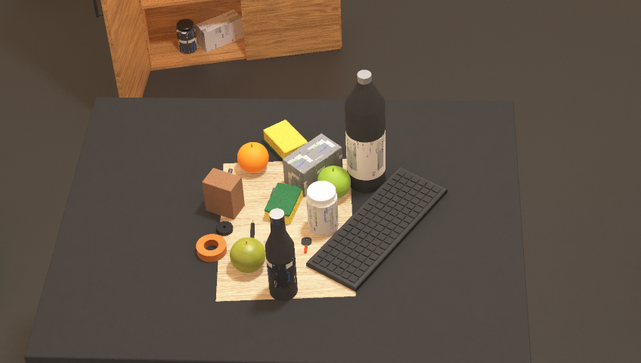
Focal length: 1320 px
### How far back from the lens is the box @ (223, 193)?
2.9 m

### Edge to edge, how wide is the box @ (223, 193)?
0.1 m

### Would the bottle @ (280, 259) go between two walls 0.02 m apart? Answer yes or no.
no

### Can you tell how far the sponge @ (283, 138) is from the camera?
3.1 m

